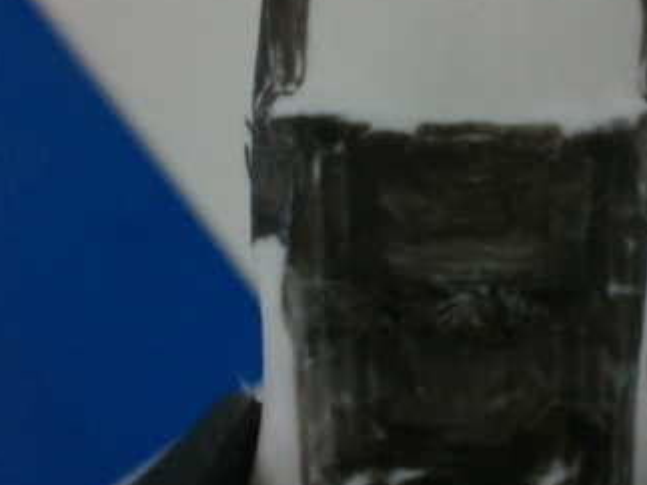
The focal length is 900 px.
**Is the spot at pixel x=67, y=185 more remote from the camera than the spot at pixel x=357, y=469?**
Yes.

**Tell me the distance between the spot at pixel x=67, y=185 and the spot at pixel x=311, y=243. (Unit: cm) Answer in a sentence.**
They're about 16.4 centimetres apart.

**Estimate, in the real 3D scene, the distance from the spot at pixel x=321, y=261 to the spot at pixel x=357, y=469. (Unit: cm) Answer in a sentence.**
It comes to 1.9 centimetres.

